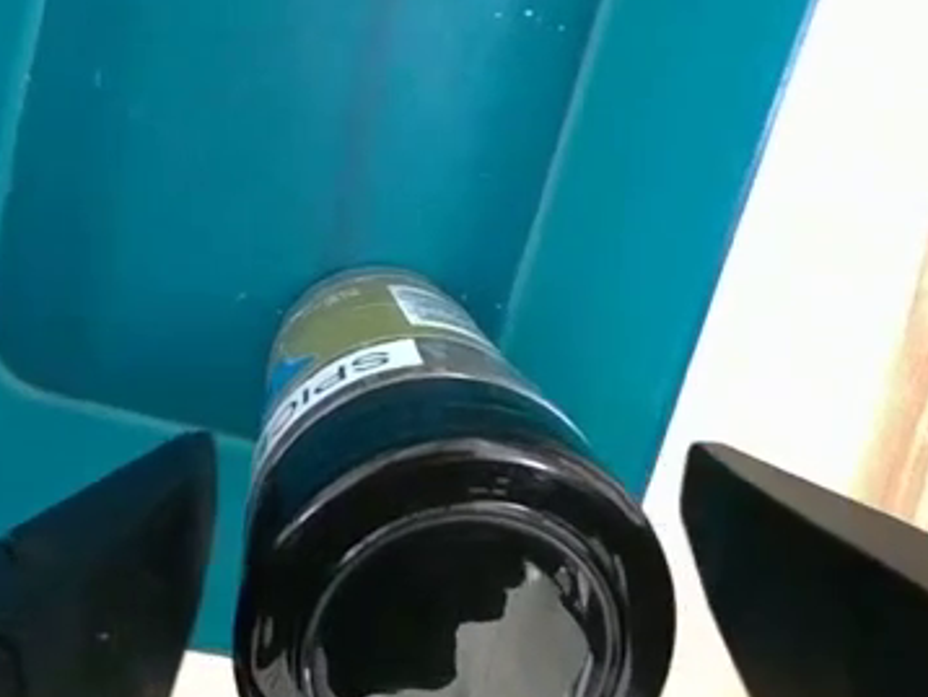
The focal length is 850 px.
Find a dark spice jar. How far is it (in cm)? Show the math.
Pixel: (454, 641)
Opposite edges: (250, 531), (651, 531)
Apparent span = 651 - 250 = 401 px
Actual span: about 4.0 cm
Depth = focal length * actual span / apparent span = 850 * 4.0 / 401 = 8.5 cm
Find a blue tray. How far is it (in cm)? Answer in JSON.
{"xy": [172, 84], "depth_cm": 16.9}
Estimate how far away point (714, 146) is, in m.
0.127
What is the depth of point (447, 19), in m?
0.170
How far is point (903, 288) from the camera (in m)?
0.190
